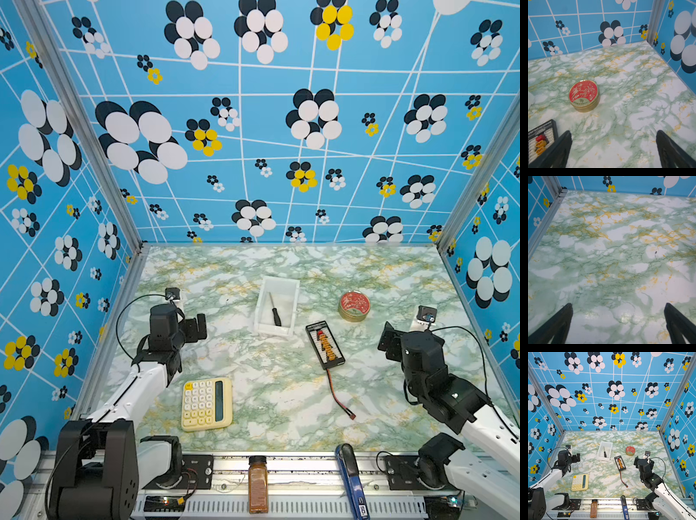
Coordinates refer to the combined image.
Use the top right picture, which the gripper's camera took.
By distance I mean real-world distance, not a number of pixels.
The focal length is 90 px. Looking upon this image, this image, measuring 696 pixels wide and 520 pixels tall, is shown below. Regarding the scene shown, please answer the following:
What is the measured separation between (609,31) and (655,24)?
25.9 cm

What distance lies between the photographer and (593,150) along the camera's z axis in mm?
242

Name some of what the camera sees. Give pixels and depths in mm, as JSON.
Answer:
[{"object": "red-lidded tin", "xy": [584, 95], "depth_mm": 296}, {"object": "connector board", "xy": [540, 139], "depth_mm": 241}]

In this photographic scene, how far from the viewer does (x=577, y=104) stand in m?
0.277

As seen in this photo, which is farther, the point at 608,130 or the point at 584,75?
the point at 584,75

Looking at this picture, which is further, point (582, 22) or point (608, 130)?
point (582, 22)

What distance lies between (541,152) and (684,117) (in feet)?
1.273

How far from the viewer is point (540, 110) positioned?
315 millimetres

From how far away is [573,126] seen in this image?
0.919 ft

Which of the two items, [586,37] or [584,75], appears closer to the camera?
[584,75]

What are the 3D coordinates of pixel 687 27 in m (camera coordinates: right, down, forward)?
(0.292, -0.207, 0.358)

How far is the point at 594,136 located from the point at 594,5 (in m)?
0.502

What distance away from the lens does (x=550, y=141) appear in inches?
9.58

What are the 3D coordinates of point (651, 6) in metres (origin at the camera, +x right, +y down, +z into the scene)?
(0.205, -0.373, 0.473)

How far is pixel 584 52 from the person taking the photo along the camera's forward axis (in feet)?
1.673

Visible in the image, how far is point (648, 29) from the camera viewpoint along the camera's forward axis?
55.6 centimetres

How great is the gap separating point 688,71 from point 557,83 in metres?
0.539

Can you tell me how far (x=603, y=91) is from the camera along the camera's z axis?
1.138 feet
